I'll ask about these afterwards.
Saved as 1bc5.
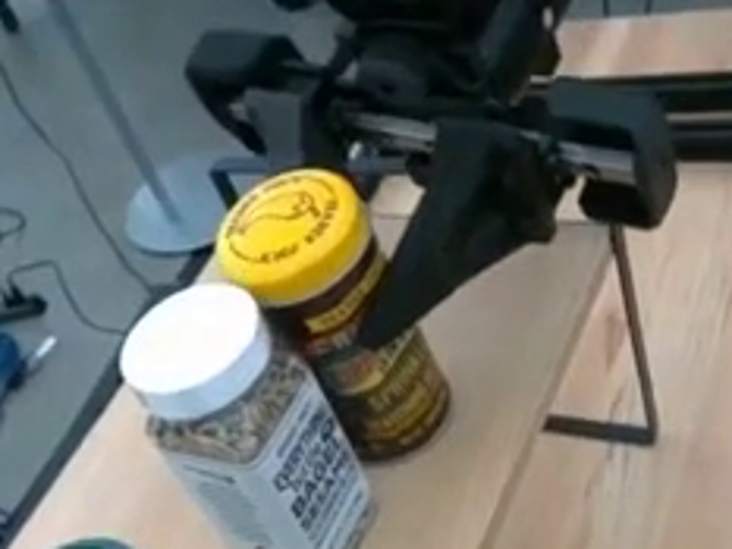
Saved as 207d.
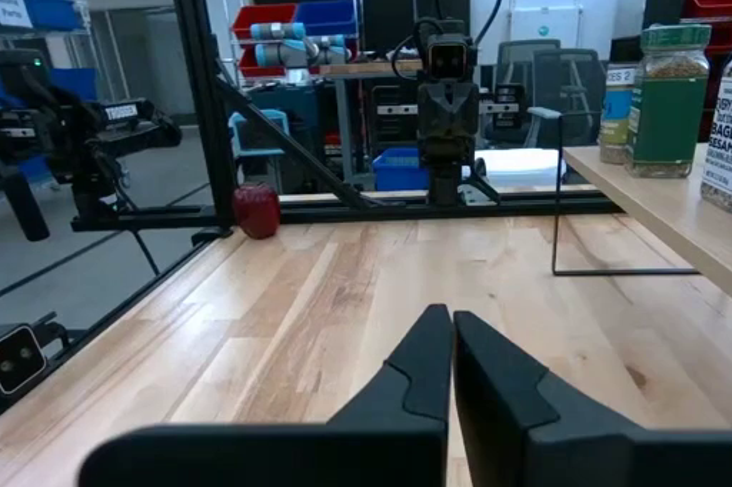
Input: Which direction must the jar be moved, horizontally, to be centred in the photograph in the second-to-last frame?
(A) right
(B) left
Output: A
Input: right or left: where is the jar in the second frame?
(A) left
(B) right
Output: B
